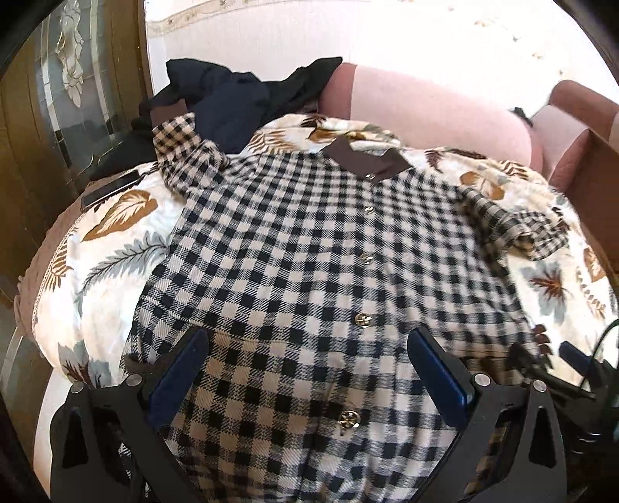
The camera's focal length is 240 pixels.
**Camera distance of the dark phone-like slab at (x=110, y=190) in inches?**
14.6in

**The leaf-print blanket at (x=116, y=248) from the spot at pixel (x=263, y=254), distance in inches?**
9.0in

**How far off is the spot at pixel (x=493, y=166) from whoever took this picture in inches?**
20.0in

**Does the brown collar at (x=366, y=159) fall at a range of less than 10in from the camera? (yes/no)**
No

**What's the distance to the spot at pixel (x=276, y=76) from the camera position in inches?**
28.7in

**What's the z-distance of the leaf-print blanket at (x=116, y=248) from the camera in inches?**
10.3in

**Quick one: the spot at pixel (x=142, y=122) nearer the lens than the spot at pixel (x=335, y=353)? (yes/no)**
No

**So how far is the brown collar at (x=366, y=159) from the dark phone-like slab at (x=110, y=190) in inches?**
21.8in

